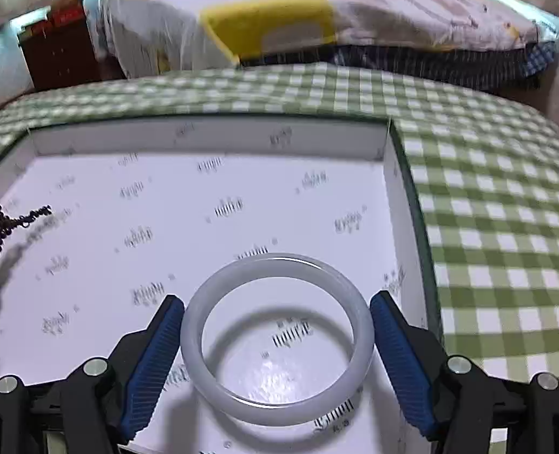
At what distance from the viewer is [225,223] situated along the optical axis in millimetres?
194

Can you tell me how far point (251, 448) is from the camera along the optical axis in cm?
11.1

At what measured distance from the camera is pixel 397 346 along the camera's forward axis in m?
0.089

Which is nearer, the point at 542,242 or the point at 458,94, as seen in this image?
the point at 542,242

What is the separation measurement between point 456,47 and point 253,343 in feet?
2.643

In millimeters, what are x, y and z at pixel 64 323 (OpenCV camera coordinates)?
(-117, 54, 147)

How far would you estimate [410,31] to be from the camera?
543 mm

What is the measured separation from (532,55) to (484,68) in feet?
1.259

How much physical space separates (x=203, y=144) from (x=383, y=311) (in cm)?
18.7

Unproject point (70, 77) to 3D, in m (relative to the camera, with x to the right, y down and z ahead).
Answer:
(-1.308, -0.929, 1.617)

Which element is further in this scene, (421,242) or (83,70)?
(83,70)

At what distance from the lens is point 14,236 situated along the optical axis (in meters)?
0.192

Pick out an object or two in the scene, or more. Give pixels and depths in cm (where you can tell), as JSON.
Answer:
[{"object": "milky white bangle", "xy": [197, 332]}, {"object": "box", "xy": [203, 137], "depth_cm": 23.7}]

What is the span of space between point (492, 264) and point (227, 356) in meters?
0.156

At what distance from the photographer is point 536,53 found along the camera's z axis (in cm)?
81.8

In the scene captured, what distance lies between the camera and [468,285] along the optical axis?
6.27 inches

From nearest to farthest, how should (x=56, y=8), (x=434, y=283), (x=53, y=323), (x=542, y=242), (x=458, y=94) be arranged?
(x=434, y=283)
(x=53, y=323)
(x=542, y=242)
(x=458, y=94)
(x=56, y=8)

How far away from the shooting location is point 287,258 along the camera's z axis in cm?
13.3
